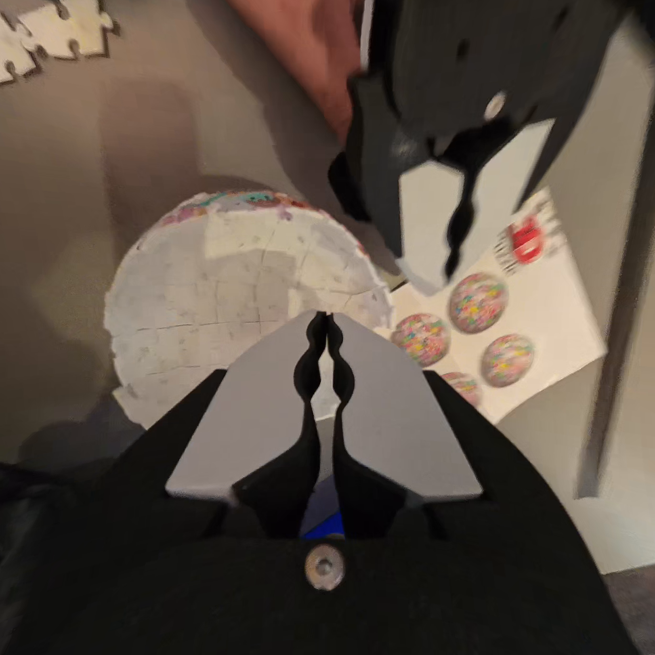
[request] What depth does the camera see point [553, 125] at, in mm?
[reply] 126 mm
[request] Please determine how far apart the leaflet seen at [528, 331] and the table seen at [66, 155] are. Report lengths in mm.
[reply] 329 mm
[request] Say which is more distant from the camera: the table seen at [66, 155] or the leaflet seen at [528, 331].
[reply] the leaflet
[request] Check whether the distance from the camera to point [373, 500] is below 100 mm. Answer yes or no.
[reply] yes
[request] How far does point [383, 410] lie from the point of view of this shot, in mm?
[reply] 80 mm
